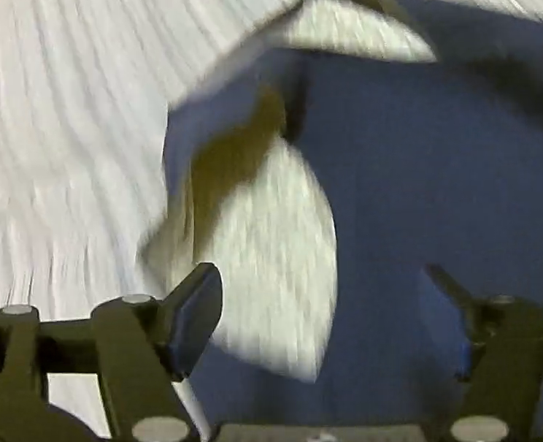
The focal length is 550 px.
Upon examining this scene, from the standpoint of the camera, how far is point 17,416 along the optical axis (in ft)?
0.223

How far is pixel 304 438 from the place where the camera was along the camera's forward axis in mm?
67

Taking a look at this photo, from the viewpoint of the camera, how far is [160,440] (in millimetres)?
67

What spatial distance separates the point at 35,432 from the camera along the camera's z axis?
6.5 centimetres

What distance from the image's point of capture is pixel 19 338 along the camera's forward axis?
9.5 cm

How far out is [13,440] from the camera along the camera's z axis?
63 mm
